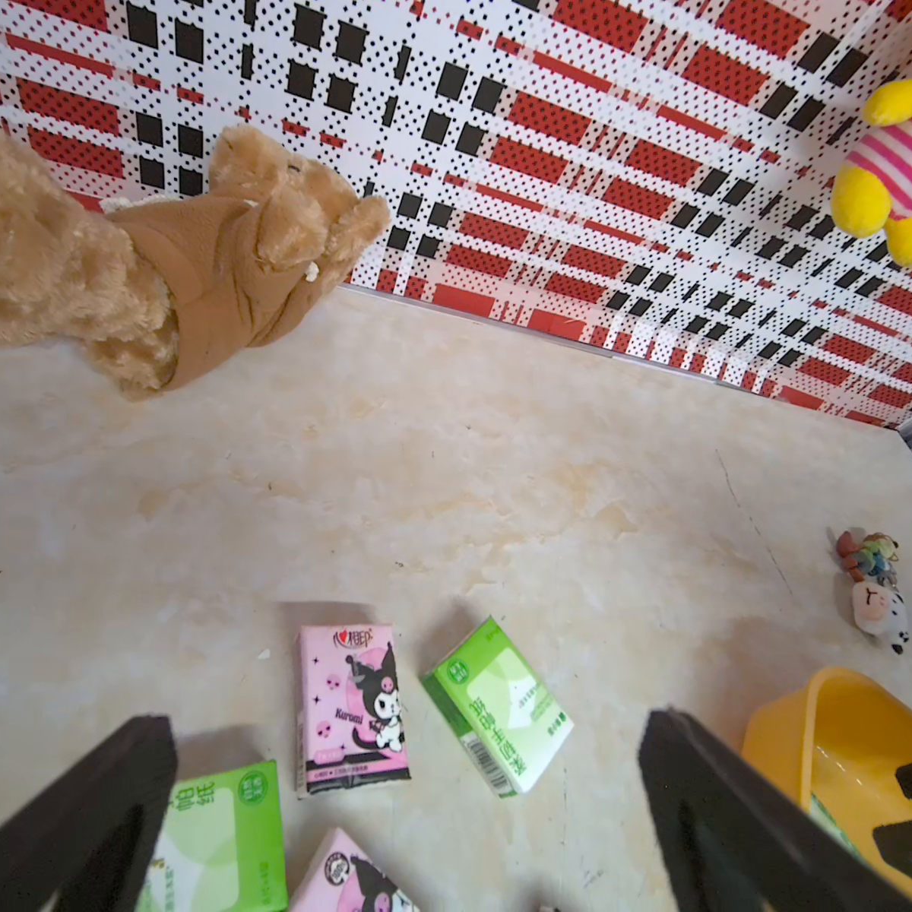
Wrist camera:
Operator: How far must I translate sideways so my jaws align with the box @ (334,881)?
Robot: Roughly 2.9 cm left.
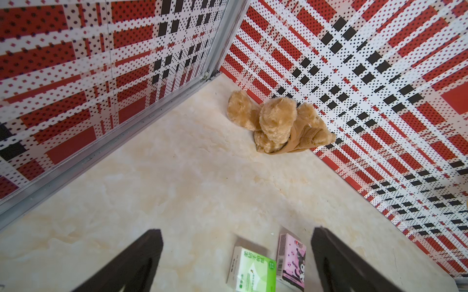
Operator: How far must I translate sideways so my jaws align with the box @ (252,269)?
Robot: Roughly 2.7 cm right.
